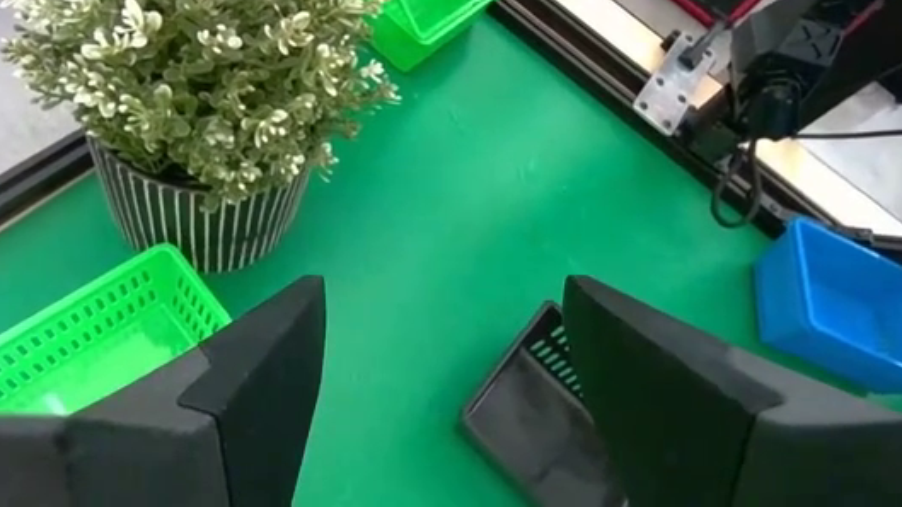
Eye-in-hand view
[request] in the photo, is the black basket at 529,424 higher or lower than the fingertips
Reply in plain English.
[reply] In the photo, the black basket at 529,424 appears lower than the fingertips.
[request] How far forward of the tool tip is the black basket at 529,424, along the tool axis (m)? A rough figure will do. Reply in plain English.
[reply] Along the gripper's pointing direction, the black basket at 529,424 lies ahead of the fingertips by 0.22 metres.
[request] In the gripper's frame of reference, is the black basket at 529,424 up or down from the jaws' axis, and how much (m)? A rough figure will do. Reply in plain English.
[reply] The up/down offset of the black basket at 529,424 from the tool axis, in the gripper's own frame, is 0.22 metres down.
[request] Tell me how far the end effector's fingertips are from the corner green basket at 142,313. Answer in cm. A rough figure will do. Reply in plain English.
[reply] From the end effector fingertips to the corner green basket at 142,313 it is 29 centimetres.
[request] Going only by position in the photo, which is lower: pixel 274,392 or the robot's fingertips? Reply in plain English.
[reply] In the photo, pixel 274,392 appears lower than the robot's fingertips.
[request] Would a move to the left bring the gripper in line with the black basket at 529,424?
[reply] No.
